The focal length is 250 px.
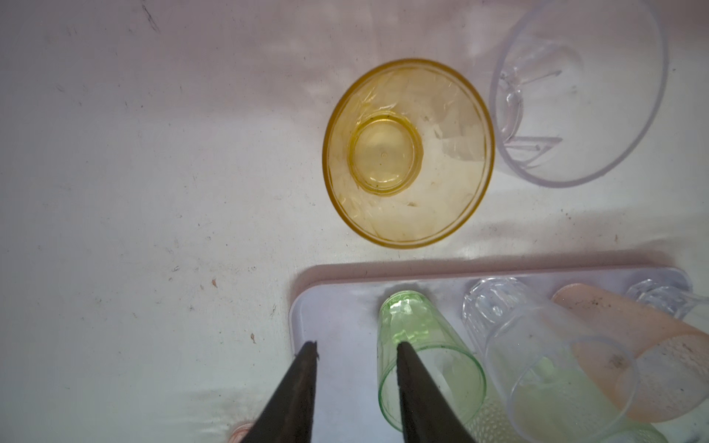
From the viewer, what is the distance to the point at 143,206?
0.679 feet

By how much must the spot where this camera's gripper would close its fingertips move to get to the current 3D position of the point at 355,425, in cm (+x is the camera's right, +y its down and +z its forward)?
(0.0, 16.4, 17.8)

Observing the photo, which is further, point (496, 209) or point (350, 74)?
point (496, 209)

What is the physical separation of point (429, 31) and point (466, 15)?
28 mm

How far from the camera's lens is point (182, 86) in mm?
186

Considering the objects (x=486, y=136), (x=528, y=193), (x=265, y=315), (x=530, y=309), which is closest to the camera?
(x=486, y=136)

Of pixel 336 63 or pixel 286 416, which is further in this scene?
pixel 336 63

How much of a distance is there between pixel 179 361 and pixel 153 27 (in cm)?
27.3

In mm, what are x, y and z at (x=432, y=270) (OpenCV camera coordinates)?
(72, 46, 231)

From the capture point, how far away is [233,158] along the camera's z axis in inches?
7.84

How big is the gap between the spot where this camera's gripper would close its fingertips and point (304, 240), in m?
0.135

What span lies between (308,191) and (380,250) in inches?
3.16

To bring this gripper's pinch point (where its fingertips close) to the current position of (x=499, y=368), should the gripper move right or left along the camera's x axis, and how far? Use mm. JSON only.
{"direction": "right", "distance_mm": 101}

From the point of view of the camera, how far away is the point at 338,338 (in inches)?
9.60

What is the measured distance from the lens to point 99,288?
8.84 inches

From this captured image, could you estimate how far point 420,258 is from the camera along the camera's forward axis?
0.745 ft

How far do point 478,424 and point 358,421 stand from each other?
0.427ft

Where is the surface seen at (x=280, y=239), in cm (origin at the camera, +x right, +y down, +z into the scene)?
(-6.5, 1.7, 21.7)

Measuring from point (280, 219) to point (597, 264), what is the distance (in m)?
0.297

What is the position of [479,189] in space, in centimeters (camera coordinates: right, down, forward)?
(6.2, -1.3, 12.4)

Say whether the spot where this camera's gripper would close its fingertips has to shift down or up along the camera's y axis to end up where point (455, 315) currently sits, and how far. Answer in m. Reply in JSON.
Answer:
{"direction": "down", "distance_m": 0.039}

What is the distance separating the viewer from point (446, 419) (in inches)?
2.39

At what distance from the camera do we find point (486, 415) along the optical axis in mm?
200

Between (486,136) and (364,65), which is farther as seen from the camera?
(364,65)

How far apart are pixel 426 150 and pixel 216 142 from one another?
6.60 inches

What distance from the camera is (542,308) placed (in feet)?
0.582

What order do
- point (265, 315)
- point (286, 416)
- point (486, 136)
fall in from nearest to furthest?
1. point (286, 416)
2. point (486, 136)
3. point (265, 315)
